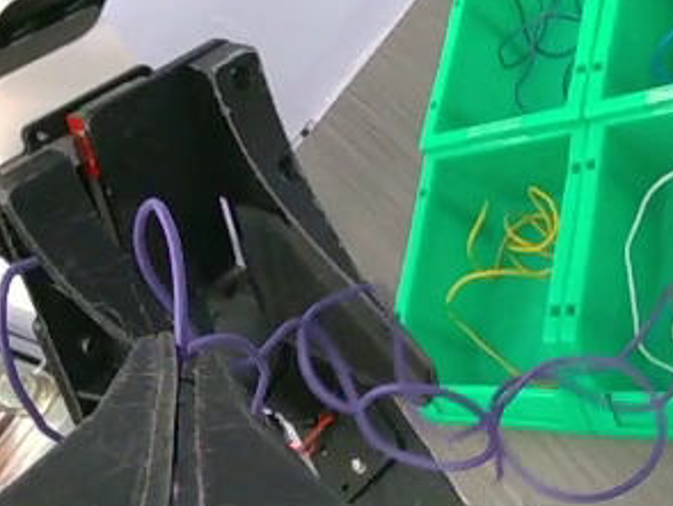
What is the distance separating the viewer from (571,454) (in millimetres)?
568

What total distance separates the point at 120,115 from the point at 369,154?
0.551 m

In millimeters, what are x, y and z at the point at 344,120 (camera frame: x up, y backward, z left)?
(123, -845, -5)

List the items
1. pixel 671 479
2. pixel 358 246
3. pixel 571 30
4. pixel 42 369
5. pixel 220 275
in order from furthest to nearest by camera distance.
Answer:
pixel 42 369, pixel 358 246, pixel 571 30, pixel 671 479, pixel 220 275

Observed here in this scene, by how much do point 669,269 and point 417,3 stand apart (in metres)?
0.381

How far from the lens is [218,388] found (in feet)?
0.373

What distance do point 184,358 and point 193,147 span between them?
0.517 ft

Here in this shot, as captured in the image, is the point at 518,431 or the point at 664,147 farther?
the point at 518,431

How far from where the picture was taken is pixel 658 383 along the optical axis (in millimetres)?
538

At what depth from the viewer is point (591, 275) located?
51.9 centimetres

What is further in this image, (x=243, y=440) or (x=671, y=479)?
(x=671, y=479)

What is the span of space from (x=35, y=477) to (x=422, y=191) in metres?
0.552

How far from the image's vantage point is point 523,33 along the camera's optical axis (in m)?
0.690

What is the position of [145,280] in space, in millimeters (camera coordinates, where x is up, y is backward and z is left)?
(-8, -253, 55)

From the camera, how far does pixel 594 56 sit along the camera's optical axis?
56.4 centimetres

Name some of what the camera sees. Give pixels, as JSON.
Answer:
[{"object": "purple cable", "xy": [465, 408]}]

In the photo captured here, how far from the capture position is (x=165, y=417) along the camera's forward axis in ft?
0.336

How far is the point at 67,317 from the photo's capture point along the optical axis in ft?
0.837
